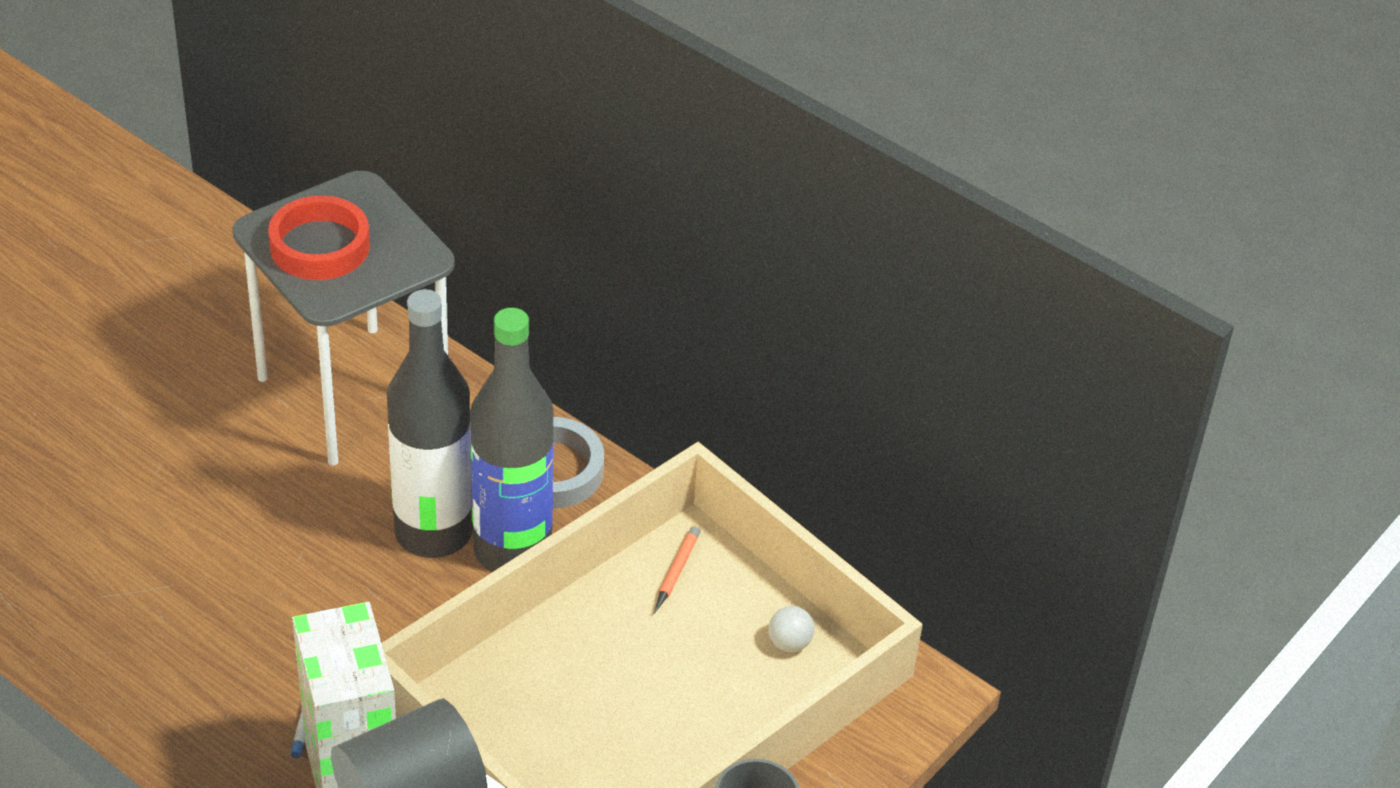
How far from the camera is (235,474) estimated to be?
2456mm

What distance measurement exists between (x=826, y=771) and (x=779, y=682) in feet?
0.345

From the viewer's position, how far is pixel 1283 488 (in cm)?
355.1

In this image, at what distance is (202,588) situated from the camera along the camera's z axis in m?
2.352

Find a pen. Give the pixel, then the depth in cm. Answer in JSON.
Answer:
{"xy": [677, 566], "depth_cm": 238.2}

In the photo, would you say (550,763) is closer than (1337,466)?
Yes

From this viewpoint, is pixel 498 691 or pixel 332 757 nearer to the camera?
pixel 332 757

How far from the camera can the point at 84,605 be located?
2.330 metres

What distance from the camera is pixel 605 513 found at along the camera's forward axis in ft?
7.695

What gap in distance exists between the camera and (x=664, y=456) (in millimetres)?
2986

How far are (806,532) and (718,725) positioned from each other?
0.204 metres

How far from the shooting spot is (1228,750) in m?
1.567

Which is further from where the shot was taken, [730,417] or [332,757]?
[730,417]

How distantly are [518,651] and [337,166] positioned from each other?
3.277 feet

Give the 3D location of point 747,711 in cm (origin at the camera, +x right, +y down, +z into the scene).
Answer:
(4.3, 29.0, 227.7)

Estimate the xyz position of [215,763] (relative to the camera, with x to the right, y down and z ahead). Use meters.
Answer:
(-0.429, 0.327, 2.211)

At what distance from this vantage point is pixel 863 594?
90.43 inches

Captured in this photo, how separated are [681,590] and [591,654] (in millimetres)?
116
